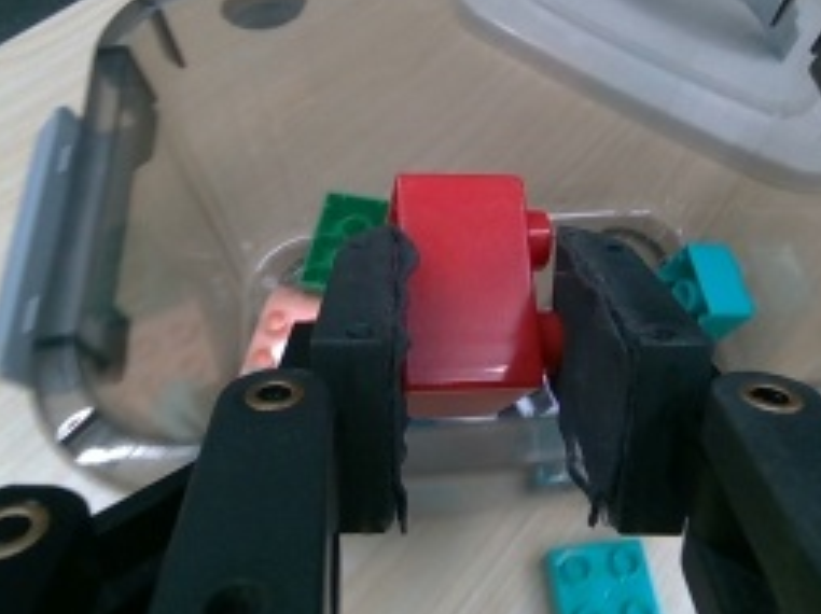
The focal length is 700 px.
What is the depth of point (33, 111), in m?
0.369
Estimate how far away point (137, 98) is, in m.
0.205
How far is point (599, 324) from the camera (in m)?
0.086
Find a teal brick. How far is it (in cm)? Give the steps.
Location: (706, 289)
Opposite edges: (684, 249), (742, 322)
Span in pixels = √((742 − 684)² + (322 − 249)²) = 93 px
True span ≈ 3.5 cm
Distance = focal length × true span ÷ span in pixels = 700 × 3.5 ÷ 93 = 26.3 cm
